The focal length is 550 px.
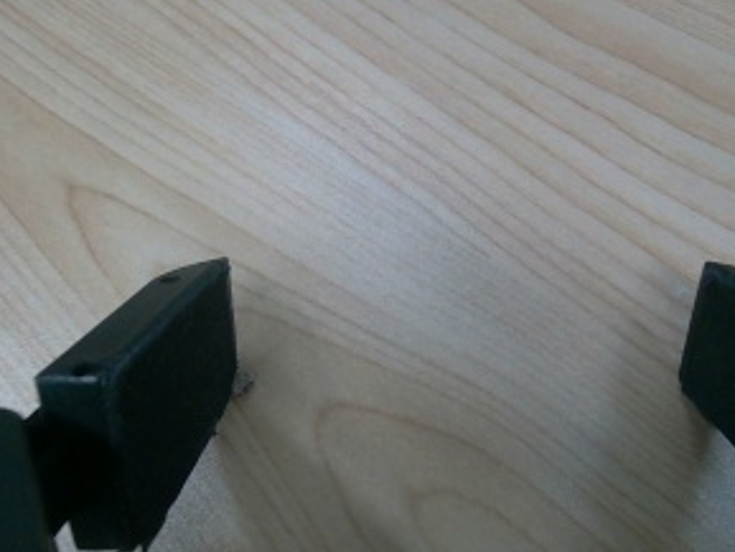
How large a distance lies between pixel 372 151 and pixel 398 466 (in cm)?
6.7

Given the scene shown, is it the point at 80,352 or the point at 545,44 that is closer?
the point at 80,352

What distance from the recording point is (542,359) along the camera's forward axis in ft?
0.327

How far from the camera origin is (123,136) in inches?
5.12

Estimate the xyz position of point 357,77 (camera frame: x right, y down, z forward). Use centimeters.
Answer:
(-0.2, -4.8, 13.4)

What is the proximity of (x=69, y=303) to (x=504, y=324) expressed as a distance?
0.084 m

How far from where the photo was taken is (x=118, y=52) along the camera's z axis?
5.64 inches

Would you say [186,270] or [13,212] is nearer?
[186,270]

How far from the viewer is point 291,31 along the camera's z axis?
143 millimetres

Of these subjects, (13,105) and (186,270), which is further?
(13,105)

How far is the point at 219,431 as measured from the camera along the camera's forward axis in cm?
9.9

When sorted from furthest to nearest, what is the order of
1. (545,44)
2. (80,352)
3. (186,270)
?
(545,44), (186,270), (80,352)

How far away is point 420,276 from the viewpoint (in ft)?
0.358

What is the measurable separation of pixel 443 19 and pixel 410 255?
0.071 meters

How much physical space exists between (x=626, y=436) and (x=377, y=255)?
5.6cm

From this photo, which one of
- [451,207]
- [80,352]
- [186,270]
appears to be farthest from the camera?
[451,207]

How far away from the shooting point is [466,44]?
0.137m

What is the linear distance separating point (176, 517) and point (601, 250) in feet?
0.301

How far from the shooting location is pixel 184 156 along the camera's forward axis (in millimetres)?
126

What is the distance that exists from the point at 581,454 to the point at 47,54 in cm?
15.5

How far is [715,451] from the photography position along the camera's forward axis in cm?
9.0

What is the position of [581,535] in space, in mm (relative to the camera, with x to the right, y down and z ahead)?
(34, 41, 87)

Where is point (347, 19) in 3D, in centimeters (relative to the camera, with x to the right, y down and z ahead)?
(-0.5, -6.7, 14.4)
